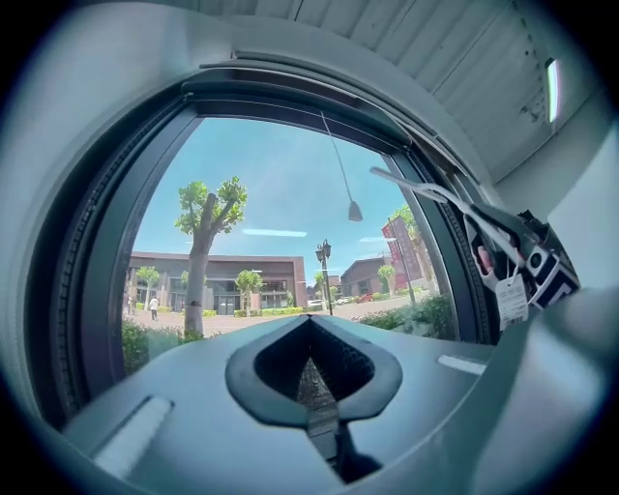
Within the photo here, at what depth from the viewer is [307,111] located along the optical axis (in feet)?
1.055

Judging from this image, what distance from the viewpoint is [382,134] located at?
1.346 ft

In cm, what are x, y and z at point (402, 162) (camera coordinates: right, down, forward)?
(36.0, -31.7, 47.3)

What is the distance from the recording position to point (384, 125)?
401 mm

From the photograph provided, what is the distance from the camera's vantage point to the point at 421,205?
1.380 ft

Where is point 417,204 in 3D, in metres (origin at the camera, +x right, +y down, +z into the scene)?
(0.370, -0.136, 0.432)

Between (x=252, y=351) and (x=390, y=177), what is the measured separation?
0.976 feet

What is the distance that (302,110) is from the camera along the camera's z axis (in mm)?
317

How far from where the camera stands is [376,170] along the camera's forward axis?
22.9 cm

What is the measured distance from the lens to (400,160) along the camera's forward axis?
0.481m

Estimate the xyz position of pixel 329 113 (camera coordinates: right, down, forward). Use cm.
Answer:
(5.5, -38.1, 34.2)

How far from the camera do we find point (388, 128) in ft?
1.337

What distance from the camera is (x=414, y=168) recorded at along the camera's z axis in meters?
0.432
